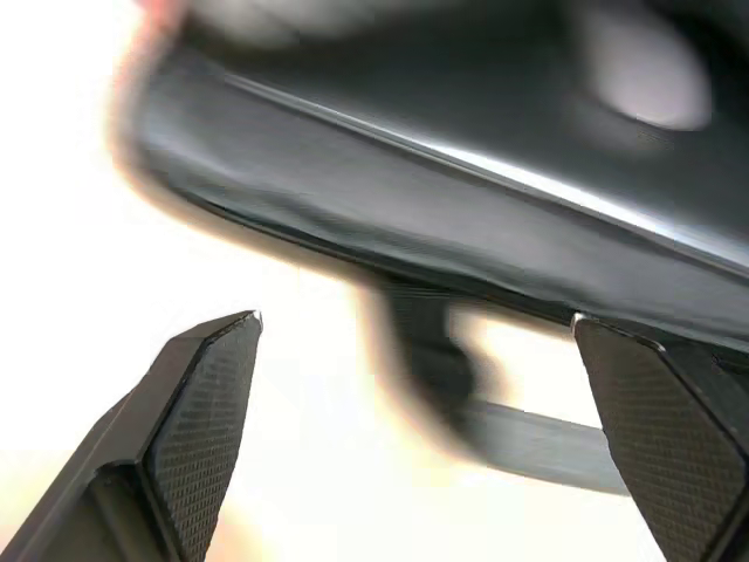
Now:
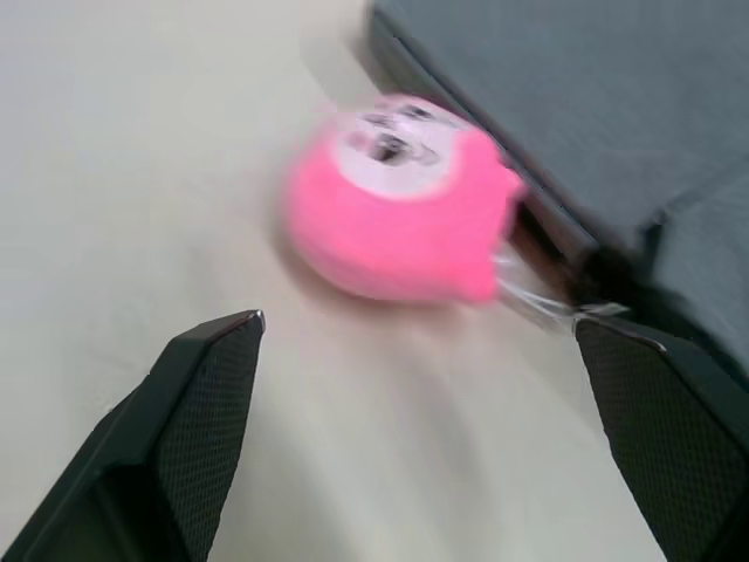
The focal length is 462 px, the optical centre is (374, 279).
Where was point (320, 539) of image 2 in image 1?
out of view
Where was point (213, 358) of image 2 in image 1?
on the gripper
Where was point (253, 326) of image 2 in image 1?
on the gripper
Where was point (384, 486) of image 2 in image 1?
out of view
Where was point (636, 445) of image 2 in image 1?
on the gripper
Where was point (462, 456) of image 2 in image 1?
out of view
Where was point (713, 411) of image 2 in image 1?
on the gripper
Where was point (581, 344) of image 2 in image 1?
on the gripper
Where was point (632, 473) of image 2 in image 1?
on the gripper
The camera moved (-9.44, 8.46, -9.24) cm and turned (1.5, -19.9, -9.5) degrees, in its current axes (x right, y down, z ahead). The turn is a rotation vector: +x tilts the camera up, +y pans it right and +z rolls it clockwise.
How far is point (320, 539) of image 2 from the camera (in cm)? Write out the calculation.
In image 1: out of view, so can't triangulate
Depth: about 13.8 cm
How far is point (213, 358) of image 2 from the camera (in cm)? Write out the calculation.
In image 1: it moves with the camera, so can't triangulate
Depth: about 7.4 cm
